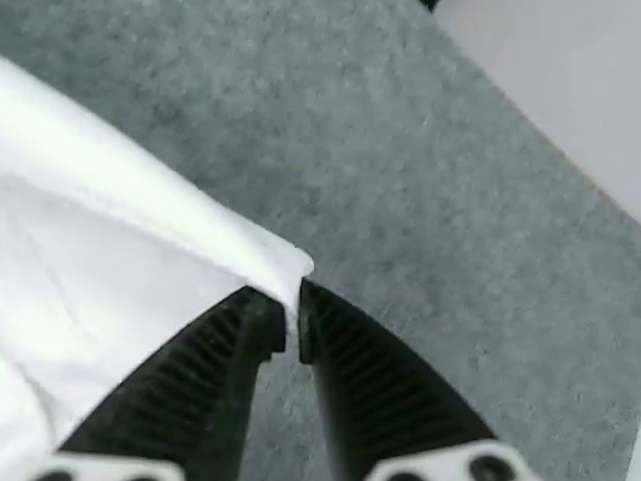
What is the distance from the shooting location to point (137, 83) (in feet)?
0.83

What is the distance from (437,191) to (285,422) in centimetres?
15.9

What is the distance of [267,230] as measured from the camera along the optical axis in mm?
283

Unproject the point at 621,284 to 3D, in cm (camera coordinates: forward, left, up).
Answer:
(40.0, -21.9, -3.2)

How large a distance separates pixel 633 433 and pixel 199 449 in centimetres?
41.6

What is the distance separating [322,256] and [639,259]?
0.862ft

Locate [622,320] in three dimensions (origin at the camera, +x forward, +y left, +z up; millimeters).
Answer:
(399, -219, -58)

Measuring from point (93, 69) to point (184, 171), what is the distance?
0.06 m

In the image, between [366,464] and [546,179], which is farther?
[546,179]

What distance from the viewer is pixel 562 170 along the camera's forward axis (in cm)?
37.8

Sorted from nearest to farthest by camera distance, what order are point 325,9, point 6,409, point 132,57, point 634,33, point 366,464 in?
point 366,464
point 6,409
point 132,57
point 325,9
point 634,33

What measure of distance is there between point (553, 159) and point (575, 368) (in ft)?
0.47

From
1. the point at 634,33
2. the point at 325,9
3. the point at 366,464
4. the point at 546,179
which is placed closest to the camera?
the point at 366,464

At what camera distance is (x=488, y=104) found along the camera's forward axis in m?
0.35

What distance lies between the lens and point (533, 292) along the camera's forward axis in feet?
1.19

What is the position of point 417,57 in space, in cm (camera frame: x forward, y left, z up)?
(32.7, -5.9, 11.1)

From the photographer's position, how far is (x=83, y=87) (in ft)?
0.80

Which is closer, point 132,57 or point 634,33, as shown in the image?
point 132,57

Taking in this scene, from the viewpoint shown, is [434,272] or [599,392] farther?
[599,392]

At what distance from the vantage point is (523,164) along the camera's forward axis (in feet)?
1.19

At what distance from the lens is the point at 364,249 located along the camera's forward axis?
1.013ft

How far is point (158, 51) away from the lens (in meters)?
0.26

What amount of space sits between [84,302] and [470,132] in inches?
9.69
